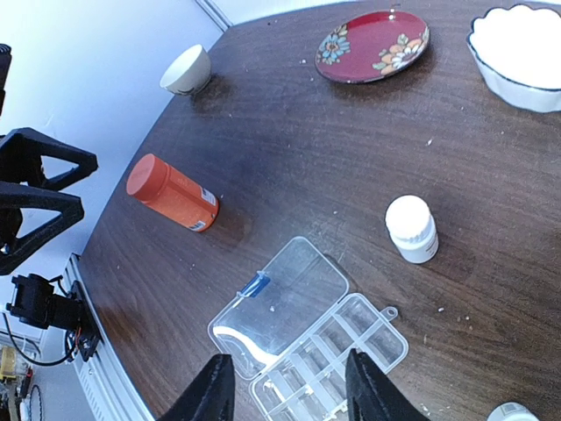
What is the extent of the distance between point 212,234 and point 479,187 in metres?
0.29

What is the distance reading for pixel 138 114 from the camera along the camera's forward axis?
64.3 centimetres

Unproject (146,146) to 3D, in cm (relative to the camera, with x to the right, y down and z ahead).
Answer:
(-29.8, -13.5, 58.8)

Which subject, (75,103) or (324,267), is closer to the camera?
(324,267)

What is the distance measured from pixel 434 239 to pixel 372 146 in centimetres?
12.8

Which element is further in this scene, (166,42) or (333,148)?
(166,42)

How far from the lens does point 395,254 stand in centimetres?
22.9

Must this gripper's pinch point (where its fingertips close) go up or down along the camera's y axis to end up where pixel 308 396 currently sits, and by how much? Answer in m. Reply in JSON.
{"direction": "down", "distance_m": 0.095}

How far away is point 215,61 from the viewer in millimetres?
598

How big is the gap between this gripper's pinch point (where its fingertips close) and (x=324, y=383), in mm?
142

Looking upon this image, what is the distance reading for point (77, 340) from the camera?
41.2 cm

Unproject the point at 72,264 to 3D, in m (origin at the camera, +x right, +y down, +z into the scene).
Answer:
(-0.509, 0.134, 0.579)

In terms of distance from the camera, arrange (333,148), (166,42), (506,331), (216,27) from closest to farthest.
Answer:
(506,331) → (333,148) → (166,42) → (216,27)

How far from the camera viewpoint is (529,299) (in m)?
0.16

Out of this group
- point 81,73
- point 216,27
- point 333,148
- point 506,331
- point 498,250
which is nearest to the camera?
point 506,331

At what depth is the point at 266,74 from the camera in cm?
45.3

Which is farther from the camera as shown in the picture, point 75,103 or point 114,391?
point 75,103

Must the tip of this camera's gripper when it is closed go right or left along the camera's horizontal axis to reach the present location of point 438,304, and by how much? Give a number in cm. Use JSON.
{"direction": "right", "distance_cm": 11.3}

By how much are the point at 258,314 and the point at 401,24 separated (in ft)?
1.30

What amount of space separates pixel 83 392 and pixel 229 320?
0.37 m

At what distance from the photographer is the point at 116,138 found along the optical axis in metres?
0.62

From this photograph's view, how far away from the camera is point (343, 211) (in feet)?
0.90

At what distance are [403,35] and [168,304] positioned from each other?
458 mm

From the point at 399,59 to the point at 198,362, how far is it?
1.359ft

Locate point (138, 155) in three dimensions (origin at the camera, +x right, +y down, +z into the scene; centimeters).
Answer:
(-31.8, -11.5, 59.1)

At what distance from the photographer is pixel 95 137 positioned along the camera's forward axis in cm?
58.2

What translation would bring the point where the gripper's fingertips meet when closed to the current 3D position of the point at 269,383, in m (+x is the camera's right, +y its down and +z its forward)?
(-0.015, 0.099, 0.137)
